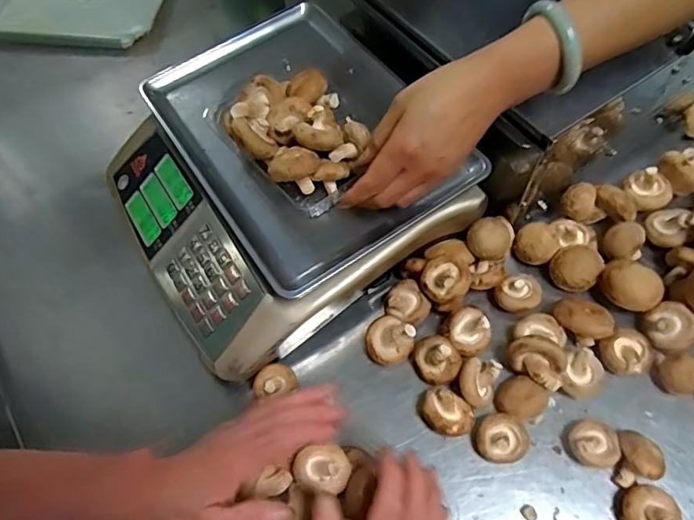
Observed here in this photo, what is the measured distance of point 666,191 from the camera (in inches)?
23.34

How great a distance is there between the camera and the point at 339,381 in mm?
523

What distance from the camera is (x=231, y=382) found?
0.504m

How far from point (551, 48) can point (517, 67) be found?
2.8 cm

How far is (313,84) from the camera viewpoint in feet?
1.660

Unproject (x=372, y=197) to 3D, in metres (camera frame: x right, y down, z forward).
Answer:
(0.022, -0.056, 0.446)

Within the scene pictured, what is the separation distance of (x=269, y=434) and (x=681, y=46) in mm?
524

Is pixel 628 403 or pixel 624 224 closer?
pixel 628 403

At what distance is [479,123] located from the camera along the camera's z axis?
41.6 cm

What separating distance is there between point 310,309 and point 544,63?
11.49 inches

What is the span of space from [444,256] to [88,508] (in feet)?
1.258

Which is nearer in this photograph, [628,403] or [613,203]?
[628,403]

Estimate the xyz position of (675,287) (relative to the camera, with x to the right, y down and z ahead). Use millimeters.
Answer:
(351, 29, 547)

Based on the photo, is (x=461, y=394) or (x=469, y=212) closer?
(x=461, y=394)

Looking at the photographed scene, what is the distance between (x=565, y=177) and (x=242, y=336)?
1.312ft

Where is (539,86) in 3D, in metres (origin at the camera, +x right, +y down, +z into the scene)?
(0.154, -0.139, 0.406)

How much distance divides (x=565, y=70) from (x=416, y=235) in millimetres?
201

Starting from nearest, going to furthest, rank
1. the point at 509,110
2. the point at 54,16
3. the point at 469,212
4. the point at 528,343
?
1. the point at 509,110
2. the point at 528,343
3. the point at 469,212
4. the point at 54,16

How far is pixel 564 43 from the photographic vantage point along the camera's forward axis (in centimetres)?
38.6

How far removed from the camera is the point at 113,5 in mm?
891

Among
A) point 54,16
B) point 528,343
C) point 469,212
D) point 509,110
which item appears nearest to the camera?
point 509,110

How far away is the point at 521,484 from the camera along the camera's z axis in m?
0.462

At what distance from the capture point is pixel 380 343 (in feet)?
1.708
